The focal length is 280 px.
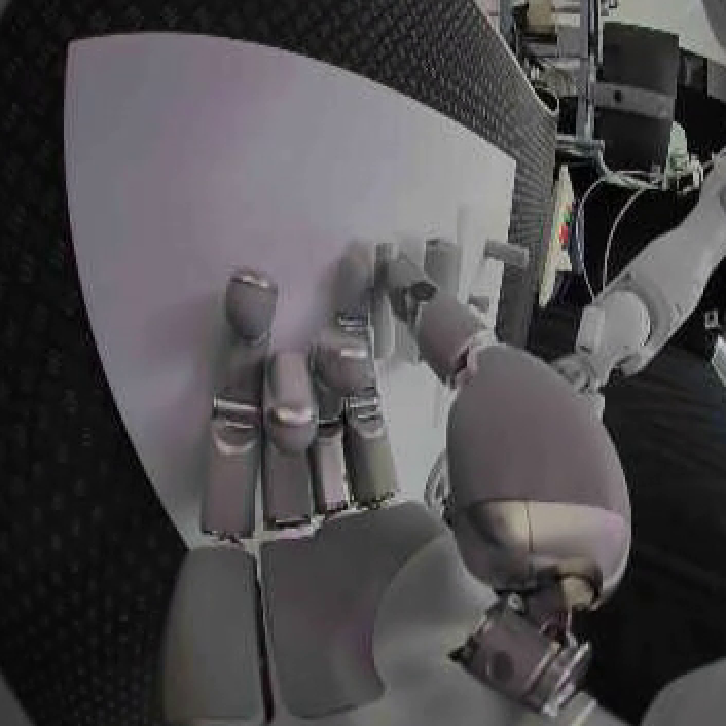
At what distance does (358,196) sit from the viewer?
12.3 centimetres

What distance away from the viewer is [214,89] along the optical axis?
67 millimetres

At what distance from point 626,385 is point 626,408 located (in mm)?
111

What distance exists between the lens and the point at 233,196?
0.277 feet

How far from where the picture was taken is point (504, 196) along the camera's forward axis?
0.260 m

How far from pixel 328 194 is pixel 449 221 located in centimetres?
11.1

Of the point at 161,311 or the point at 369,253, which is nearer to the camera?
the point at 161,311

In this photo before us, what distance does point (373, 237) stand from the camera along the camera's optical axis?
0.451 ft

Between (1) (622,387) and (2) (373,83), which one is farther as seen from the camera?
(1) (622,387)

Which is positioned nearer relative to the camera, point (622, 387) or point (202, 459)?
point (202, 459)

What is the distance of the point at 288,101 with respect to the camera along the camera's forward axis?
8.5 centimetres

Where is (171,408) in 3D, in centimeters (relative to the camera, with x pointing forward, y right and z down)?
(8.9, -7.0, 1.4)

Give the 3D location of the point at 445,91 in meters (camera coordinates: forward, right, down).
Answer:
(0.148, 0.053, -0.151)

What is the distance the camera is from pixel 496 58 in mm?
184

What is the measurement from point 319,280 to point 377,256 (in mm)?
31

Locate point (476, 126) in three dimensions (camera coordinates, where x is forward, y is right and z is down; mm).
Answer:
(188, 92, -162)

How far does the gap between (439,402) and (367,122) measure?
0.206m

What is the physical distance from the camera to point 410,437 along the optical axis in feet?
0.774

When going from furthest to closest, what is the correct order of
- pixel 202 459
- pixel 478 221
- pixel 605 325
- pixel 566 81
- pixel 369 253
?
1. pixel 566 81
2. pixel 605 325
3. pixel 478 221
4. pixel 369 253
5. pixel 202 459

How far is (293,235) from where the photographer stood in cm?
10.6

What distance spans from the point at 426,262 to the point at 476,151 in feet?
0.389

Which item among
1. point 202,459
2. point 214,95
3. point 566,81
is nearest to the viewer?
point 214,95

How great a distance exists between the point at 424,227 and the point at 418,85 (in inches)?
2.89
